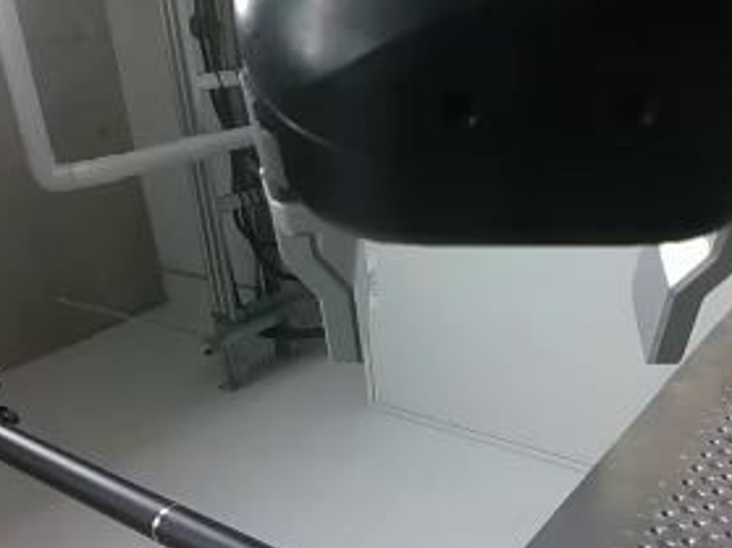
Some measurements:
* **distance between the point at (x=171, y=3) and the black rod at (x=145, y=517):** 1.59 m
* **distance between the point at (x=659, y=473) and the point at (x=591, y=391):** 1.10 m
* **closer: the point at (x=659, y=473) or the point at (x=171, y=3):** the point at (x=659, y=473)
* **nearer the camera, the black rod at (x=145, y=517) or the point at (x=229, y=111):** the black rod at (x=145, y=517)
